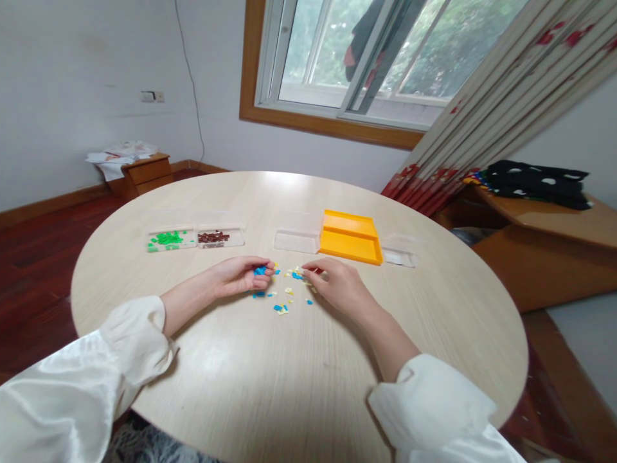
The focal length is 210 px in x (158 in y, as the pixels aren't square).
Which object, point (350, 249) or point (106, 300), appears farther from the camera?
point (350, 249)

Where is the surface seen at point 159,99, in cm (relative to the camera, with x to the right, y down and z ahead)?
(-121.1, -145.3, 145.9)

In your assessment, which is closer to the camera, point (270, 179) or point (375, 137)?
point (270, 179)

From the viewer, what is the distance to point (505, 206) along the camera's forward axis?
1290 mm

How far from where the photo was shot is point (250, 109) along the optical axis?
63.22 inches

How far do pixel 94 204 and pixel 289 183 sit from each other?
170.3 cm

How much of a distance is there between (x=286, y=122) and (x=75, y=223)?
187.5 cm

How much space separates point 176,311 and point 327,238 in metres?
0.34

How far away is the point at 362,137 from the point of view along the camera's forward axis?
172.5cm

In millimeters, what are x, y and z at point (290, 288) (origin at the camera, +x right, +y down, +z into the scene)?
(-33, 128, 347)

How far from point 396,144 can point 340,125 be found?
44.6 centimetres

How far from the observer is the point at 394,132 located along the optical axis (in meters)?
1.58

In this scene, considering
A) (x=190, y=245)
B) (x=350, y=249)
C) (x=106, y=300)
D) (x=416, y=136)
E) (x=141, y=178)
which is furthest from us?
(x=416, y=136)

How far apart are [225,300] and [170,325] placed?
0.316ft

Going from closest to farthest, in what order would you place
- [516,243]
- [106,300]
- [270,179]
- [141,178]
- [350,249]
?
[106,300], [350,249], [270,179], [516,243], [141,178]

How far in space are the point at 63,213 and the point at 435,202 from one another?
9.043ft

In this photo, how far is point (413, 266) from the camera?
491 mm

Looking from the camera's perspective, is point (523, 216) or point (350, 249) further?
point (523, 216)

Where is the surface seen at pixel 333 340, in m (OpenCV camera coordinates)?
(0.031, 0.201, 0.301)

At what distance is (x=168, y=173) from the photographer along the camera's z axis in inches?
60.66

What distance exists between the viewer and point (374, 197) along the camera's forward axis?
75.7cm

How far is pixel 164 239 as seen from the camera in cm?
35.4

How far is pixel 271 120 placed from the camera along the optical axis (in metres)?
1.63
